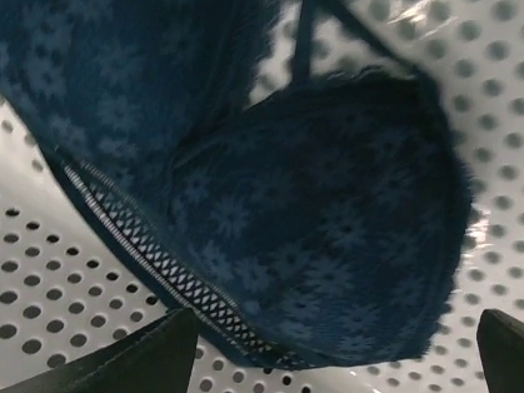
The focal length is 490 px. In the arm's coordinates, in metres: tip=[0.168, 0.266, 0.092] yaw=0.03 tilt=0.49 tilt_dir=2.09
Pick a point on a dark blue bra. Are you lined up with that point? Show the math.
Dark blue bra: pixel (310, 234)
Spot straight below the gripper: (366, 242)
Error right in the picture ≈ -0.021 m
Error up in the picture ≈ 0.003 m
Picture right, in the arm's axes = (cos(yaw), sin(yaw)) = (cos(0.03), sin(0.03)) = (1.000, 0.030)
Picture up, in the arm's axes = (-sin(yaw), cos(yaw)) = (-0.030, 1.000)
Move = error right × picture right + error up × picture up = -0.021 × (1.000, 0.030) + 0.003 × (-0.030, 1.000) = (-0.021, 0.002) m
Target = tip + move = (0.168, 0.266) + (-0.021, 0.002) = (0.147, 0.268) m
Length of the move = √((-0.021)² + 0.002²) = 0.021 m
Lined up (within 0.02 m)? 0.021 ≥ 0.02, so no
